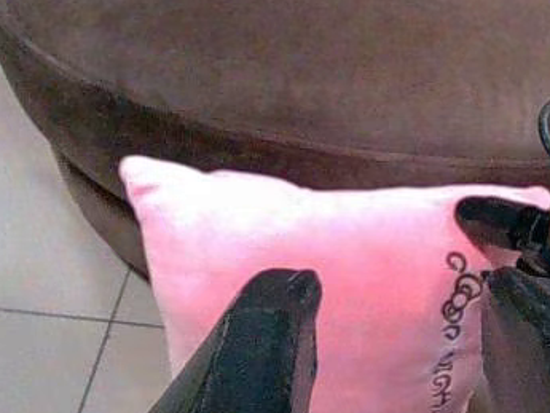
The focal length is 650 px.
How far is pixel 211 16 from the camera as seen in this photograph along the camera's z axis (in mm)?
485

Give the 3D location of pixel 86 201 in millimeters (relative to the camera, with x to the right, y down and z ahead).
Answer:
(-209, -4, 759)

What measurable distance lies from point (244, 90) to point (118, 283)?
16.30 inches

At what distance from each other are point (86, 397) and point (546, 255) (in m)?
0.538

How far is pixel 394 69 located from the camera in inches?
17.91

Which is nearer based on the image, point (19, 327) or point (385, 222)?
point (385, 222)

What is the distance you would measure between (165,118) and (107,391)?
0.357 m

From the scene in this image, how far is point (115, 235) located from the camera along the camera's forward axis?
772 millimetres

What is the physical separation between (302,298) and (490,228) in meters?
0.323

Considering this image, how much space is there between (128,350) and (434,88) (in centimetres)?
47.3

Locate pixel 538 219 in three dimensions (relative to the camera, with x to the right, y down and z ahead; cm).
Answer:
(14.8, 0.7, 35.4)

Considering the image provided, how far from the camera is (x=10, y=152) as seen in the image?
95.2cm

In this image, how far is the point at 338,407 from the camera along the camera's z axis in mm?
439

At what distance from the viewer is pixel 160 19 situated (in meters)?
0.491

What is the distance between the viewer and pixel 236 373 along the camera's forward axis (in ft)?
0.224

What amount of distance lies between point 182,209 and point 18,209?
52.6 centimetres

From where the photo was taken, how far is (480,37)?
1.529 feet

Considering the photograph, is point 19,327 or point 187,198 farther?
point 19,327

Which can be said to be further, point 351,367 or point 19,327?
point 19,327

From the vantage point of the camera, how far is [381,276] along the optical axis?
0.405 m

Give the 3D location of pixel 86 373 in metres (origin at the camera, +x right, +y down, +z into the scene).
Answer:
(-0.204, 0.184, 0.733)
